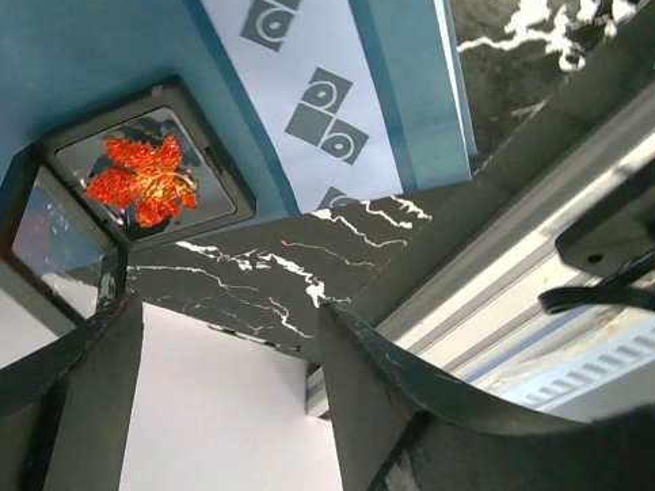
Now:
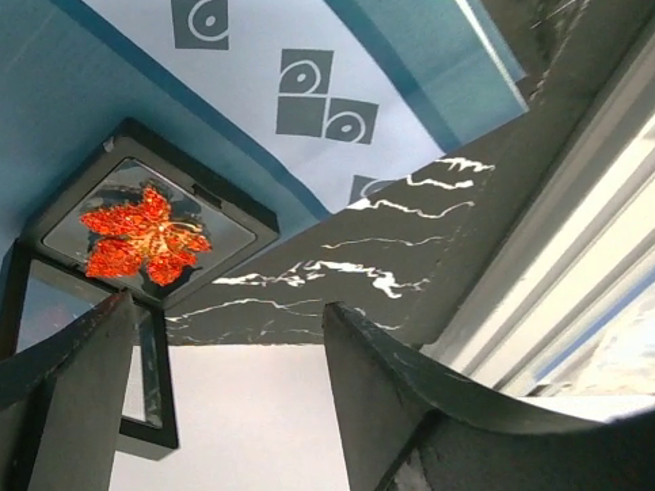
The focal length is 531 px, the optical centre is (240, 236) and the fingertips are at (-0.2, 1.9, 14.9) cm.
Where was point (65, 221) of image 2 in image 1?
[83, 143]
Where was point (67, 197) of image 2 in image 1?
[97, 121]
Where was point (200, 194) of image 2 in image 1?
[209, 157]
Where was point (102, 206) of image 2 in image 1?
[124, 139]
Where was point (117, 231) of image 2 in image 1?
[131, 163]
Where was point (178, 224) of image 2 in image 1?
[179, 176]
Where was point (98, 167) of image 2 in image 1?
[137, 105]
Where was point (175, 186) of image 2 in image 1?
[191, 144]
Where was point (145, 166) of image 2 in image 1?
[176, 118]
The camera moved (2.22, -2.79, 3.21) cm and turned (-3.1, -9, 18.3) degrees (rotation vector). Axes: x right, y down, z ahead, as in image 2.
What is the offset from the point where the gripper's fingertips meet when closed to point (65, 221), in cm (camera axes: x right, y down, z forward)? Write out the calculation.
In image 1: (83, 143)
Lens distortion: small
Without the rotation = (83, 143) rotated by (3.1, 9, -18.3) degrees = (143, 157)
Disparity in x = 143 - 65 = 78 px
Pixels from centre = 143 - 240 = -97 px
Depth = (focal length * move right - pixels from centre * move ahead) / disparity = (531 * 2.22 - (-97) * 3.21) / 78 = (1178.82 - (-311.37)) / 78 = 1490.19 / 78 = 19.1 cm
Right of the camera = (x - centre x) * depth / focal length = (65 - 240) * 19.1 / 531 = -6.3 cm
Down from the camera = (y - centre y) * depth / focal length = (221 - 236) * 19.1 / 531 = -0.5 cm
Offset = (right, down, depth) - fingertips = (-6.3, -0.5, 19.1) - (-0.2, 1.9, 14.9) = (-6.1, -2.4, 4.2) cm
Between the fingers? no
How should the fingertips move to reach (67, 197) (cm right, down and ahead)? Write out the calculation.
In image 1: (97, 121)
Lens distortion: small
Without the rotation = (97, 121) rotated by (3.1, 9, -18.3) degrees = (149, 132)
Disparity in x = 149 - 67 = 82 px
Pixels from centre = 149 - 240 = -91 px
Depth = (focal length * move right - pixels from centre * move ahead) / disparity = (531 * 2.22 - (-91) * 3.21) / 82 = (1178.82 - (-292.11)) / 82 = 1470.93 / 82 = 17.9 cm
Right of the camera = (x - centre x) * depth / focal length = (67 - 240) * 17.9 / 531 = -5.8 cm
Down from the camera = (y - centre y) * depth / focal length = (197 - 236) * 17.9 / 531 = -1.3 cm
Offset = (right, down, depth) - fingertips = (-5.8, -1.3, 17.9) - (-0.2, 1.9, 14.9) = (-5.6, -3.2, 3.0) cm
Between the fingers? no
